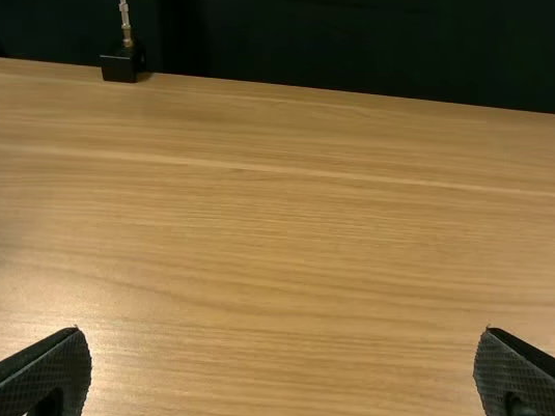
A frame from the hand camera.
Which is more close to camera, the spot at pixel (525,400) or the spot at pixel (215,157)?
=> The spot at pixel (525,400)
Range to the spot at pixel (125,307)?
=> Roughly 26.7 cm
What's the range from the camera to the spot at pixel (303,100)?
=> Roughly 56.4 cm
Which is farther away in this picture, the spot at pixel (387,328) or the spot at pixel (449,118)?
=> The spot at pixel (449,118)
